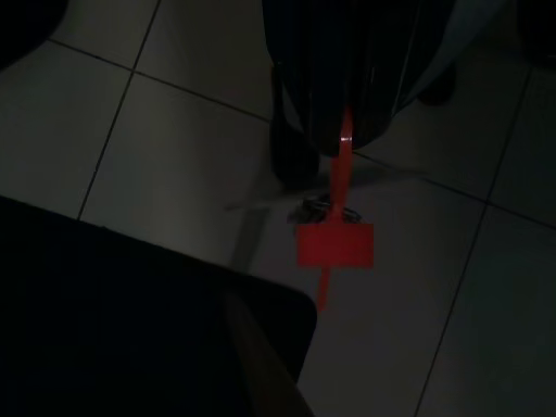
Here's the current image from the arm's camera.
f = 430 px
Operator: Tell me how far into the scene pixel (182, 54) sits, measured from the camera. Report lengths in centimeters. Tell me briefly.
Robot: The scene depth at pixel (182, 54) is 67.8 centimeters.
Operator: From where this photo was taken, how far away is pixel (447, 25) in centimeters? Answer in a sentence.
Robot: Relative to the camera, pixel (447, 25) sits at a depth of 6.7 centimeters.
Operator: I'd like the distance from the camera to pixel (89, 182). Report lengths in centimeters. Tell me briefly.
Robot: Pixel (89, 182) appears at a camera distance of 68.7 centimeters.
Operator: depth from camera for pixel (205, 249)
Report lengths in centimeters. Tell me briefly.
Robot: The camera is separated from pixel (205, 249) by 69.9 centimeters.
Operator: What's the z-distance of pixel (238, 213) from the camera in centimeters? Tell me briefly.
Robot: Along the camera's viewing axis, pixel (238, 213) is 69.7 centimeters out.
